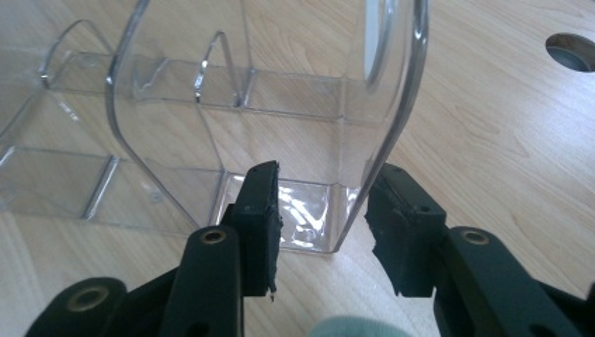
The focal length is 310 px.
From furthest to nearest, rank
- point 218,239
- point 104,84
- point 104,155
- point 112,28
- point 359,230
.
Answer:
1. point 112,28
2. point 104,84
3. point 104,155
4. point 359,230
5. point 218,239

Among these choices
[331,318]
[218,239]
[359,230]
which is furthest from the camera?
[359,230]

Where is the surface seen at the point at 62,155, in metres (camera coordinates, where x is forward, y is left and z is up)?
(0.216, 0.168, 0.009)

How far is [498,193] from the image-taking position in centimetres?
20.6

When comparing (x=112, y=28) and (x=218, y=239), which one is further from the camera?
(x=112, y=28)

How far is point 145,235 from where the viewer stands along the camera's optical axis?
0.189m

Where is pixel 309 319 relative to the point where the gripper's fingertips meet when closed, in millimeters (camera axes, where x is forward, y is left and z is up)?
(56, 2, -77)

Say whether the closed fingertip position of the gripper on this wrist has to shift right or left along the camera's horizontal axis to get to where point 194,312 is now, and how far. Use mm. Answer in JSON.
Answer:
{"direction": "left", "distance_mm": 25}

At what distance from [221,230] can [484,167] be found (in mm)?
210

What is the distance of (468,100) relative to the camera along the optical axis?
0.800ft

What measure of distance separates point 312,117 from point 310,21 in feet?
0.367

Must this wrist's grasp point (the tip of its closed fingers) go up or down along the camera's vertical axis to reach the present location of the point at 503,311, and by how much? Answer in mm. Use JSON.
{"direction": "down", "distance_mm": 17}

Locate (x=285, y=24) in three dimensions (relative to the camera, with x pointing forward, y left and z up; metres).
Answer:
(0.284, 0.011, 0.134)

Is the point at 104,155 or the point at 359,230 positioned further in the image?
the point at 104,155

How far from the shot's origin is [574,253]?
0.188 meters

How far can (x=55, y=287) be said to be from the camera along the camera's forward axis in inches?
6.88

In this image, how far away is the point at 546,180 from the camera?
0.693ft

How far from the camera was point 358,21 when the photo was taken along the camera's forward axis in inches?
11.29

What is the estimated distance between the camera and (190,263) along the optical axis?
60mm

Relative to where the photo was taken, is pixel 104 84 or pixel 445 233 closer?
pixel 445 233

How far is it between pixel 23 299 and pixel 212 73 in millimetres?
193

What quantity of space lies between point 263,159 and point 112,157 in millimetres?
107

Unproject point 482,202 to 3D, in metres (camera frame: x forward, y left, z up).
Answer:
(0.203, -0.124, -0.023)

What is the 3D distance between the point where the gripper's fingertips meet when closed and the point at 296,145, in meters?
0.112

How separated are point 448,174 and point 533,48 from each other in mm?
168

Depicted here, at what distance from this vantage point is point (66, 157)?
0.215 meters

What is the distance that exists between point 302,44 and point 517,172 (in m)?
0.197
